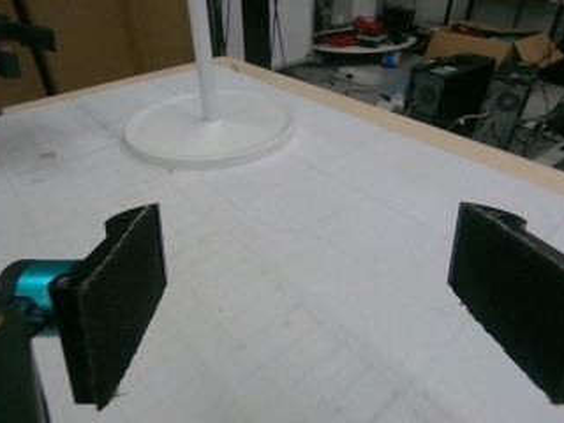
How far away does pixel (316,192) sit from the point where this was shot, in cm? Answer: Approximately 36 cm
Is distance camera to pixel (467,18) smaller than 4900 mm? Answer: Yes
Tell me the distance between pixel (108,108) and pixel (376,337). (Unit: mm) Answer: Approximately 481 mm
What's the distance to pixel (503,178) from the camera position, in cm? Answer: Approximately 38 cm
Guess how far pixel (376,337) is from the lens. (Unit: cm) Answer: Approximately 23 cm
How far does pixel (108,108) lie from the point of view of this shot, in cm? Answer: Approximately 53 cm
